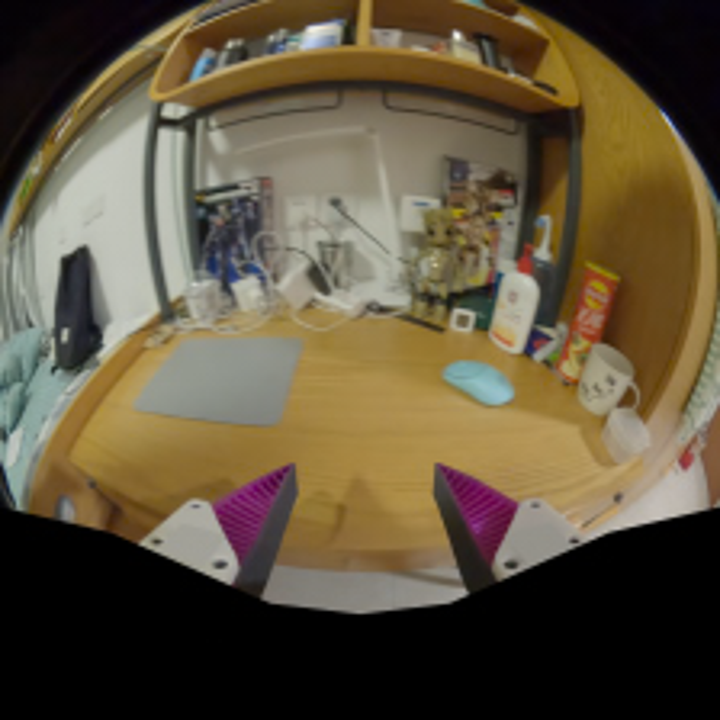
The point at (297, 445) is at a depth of 12.1 inches.
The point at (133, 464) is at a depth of 9.8 inches.
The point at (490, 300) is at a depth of 23.5 inches.
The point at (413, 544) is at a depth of 8.3 inches.
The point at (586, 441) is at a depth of 11.4 inches.
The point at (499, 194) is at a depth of 20.0 inches.
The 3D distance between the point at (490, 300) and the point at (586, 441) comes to 15.8 inches.
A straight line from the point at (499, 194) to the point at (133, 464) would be 33.2 inches long.
